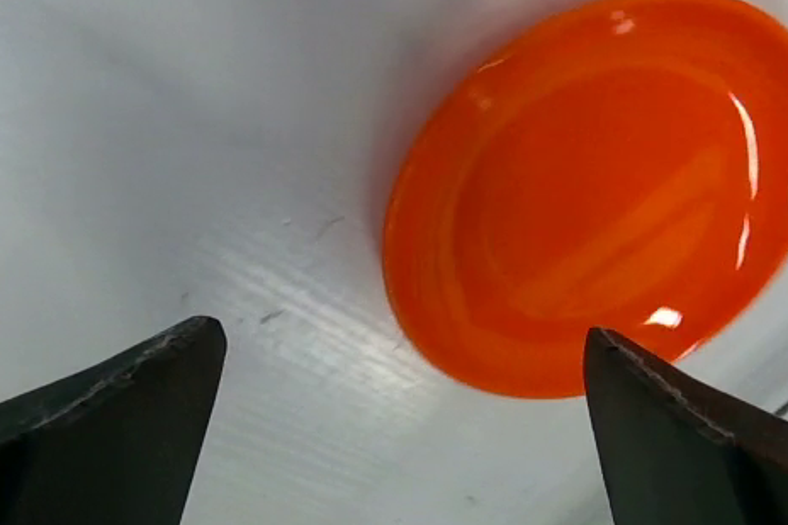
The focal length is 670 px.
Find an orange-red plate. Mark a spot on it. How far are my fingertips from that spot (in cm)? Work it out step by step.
Where the fingertips would meet: at (399, 337), depth ~ 14.9 cm
Orange-red plate: at (613, 191), depth ~ 22.5 cm
Ahead = object depth - fingertip depth = 22.5 - 14.9 = 7.6 cm
Right of the fingertips ~ 6.9 cm
Down from the fingertips ~ -4.1 cm
Straight-line distance = sqrt(ahead**2 + right**2 + down**2) = sqrt(7.6**2 + 6.9**2 + (-4.1)**2) = 11.1 cm
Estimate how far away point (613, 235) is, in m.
0.234
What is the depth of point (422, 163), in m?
0.198
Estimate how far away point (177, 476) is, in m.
0.126
